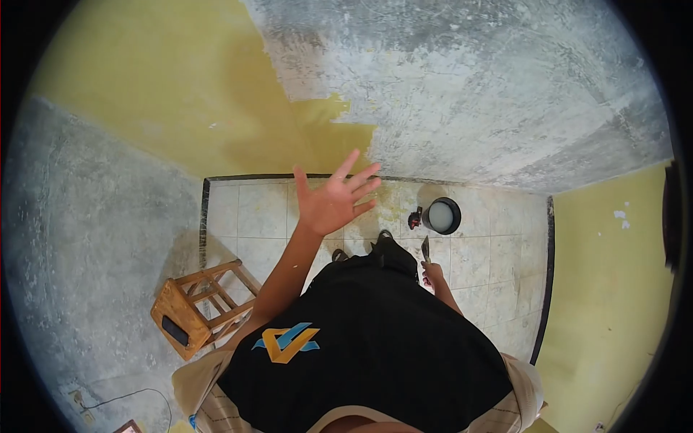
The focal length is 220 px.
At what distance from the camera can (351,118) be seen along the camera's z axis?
73.3 cm

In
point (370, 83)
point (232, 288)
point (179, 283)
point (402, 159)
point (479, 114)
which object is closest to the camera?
point (370, 83)

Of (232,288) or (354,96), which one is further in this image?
(232,288)

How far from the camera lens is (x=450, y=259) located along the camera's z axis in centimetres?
145.8

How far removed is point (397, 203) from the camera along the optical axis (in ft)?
4.951

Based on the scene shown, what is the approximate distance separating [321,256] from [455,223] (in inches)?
36.14

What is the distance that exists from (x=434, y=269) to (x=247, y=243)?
130.5cm

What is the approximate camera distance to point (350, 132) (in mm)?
855

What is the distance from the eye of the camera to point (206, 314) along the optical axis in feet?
4.549

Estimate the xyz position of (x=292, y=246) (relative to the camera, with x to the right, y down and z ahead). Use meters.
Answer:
(-0.100, 0.058, 0.439)

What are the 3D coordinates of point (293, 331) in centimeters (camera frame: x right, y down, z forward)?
(-5.9, 14.0, 24.2)

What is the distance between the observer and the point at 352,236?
1.478 metres

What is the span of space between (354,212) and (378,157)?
750 millimetres

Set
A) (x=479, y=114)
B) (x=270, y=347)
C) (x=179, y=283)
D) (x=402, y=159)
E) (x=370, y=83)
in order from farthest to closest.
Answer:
(x=402, y=159) > (x=179, y=283) > (x=479, y=114) > (x=370, y=83) > (x=270, y=347)

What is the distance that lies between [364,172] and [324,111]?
0.420 metres

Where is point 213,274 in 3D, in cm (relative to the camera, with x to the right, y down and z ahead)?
(-78.1, 34.8, 115.4)

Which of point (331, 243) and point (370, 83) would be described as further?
point (331, 243)

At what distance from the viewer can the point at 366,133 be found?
84.4 centimetres

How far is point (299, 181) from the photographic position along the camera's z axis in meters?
0.378

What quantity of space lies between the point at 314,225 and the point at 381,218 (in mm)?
1131

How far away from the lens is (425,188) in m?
1.514

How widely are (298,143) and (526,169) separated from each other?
131.7 cm

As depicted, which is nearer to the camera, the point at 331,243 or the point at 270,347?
the point at 270,347
